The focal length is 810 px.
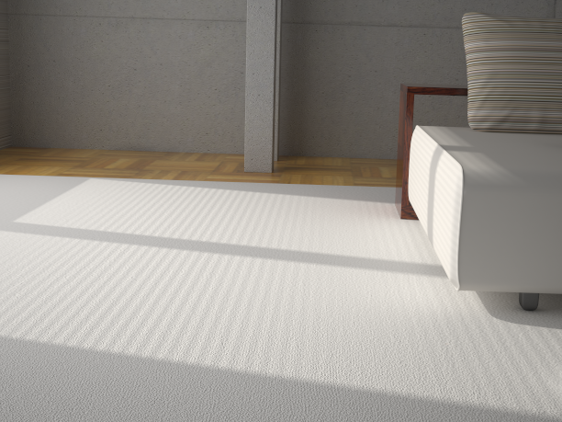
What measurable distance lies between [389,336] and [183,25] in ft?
15.0

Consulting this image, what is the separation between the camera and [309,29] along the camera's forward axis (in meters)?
6.55

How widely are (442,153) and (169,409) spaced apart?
1.62 meters

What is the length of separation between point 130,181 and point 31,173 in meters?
0.75

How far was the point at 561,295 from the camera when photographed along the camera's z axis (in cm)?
308

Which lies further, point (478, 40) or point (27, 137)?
point (27, 137)

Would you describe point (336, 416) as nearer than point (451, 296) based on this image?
Yes

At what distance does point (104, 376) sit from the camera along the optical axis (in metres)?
2.28

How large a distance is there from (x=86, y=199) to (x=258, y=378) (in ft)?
8.95

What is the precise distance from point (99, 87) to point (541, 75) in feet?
13.0

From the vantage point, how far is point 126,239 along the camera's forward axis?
3.81 metres

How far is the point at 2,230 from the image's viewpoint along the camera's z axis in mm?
3943

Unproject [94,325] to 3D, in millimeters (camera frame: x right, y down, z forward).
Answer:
(-601, 368, 2673)

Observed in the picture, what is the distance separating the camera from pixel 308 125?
22.0 ft

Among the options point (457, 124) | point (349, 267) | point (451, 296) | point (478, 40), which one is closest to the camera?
point (451, 296)

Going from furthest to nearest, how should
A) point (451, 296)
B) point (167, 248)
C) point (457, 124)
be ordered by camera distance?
1. point (457, 124)
2. point (167, 248)
3. point (451, 296)

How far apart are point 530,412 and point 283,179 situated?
3.61 meters

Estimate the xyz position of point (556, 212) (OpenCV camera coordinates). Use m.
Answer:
(0.94, 0.01, 2.72)

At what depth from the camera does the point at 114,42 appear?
21.9 feet

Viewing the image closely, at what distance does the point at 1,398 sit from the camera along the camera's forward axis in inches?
84.2

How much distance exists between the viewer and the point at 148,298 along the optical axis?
9.72ft

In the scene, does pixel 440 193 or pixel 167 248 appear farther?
pixel 167 248

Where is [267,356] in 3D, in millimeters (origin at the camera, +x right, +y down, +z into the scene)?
(-38, 430, 2439)
